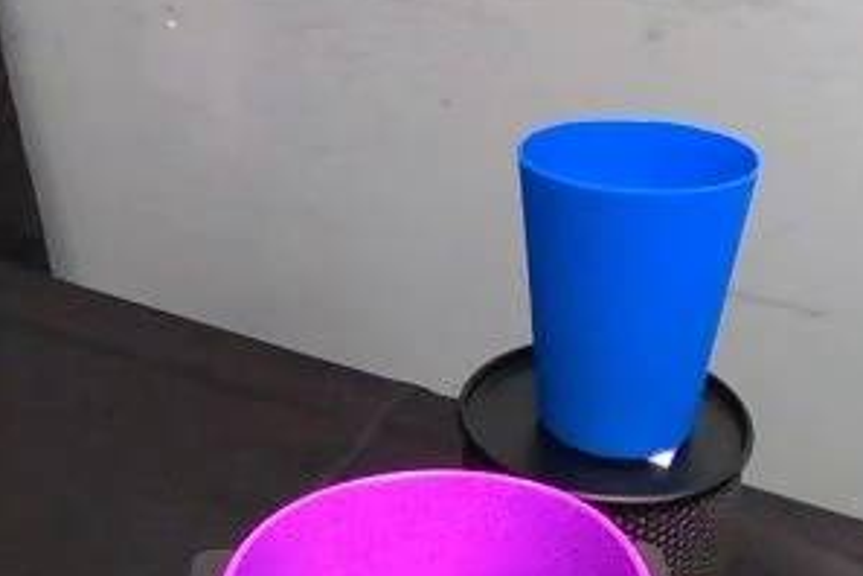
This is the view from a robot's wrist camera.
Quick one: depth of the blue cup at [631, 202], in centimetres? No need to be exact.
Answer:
28 centimetres
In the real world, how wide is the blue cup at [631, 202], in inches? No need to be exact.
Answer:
2 inches
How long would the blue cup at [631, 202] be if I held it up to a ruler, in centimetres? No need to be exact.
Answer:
10 centimetres
